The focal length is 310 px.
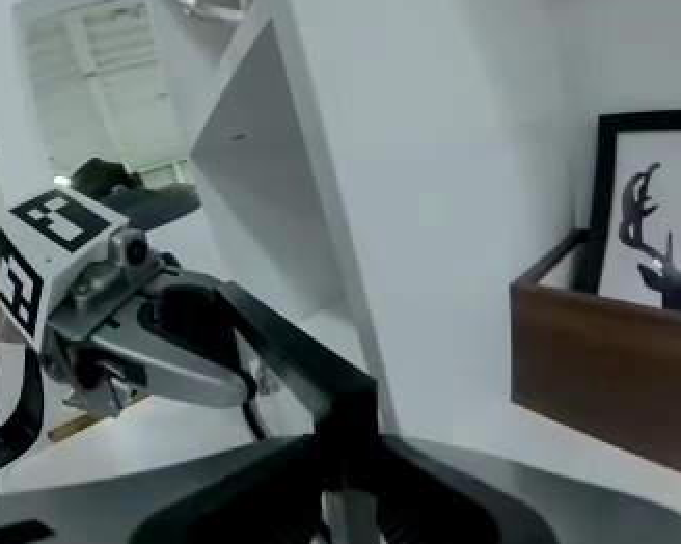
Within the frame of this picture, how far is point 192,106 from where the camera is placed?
1.003 feet

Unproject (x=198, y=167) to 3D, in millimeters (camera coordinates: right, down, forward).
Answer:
(-154, -114, 318)

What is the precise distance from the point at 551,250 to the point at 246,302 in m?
0.211

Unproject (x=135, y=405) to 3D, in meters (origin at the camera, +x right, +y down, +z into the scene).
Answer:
(-0.252, 0.161, 0.329)

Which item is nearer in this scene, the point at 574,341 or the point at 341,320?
the point at 574,341

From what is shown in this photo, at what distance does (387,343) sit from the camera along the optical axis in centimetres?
12.8

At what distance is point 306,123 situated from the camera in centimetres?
10.5

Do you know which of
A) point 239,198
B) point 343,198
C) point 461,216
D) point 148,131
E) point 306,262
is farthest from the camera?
point 148,131

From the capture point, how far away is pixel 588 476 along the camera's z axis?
0.129 meters

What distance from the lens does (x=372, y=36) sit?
0.339ft

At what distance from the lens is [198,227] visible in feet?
2.956

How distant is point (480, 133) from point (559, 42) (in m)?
0.155

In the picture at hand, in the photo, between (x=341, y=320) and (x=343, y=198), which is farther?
(x=341, y=320)

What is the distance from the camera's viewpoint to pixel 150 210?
0.808m

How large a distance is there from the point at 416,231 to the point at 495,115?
8.6 cm

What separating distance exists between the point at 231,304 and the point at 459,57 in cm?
16.8

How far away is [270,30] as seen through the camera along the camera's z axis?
0.107 metres

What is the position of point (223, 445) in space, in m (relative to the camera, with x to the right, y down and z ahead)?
(-0.103, 0.149, 0.241)

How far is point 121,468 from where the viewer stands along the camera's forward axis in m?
0.232

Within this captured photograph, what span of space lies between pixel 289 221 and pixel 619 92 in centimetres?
35.6

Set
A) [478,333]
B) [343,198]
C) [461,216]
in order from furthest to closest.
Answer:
[478,333] > [461,216] > [343,198]

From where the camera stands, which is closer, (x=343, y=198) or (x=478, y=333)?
(x=343, y=198)

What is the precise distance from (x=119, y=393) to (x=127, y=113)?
3.922 meters
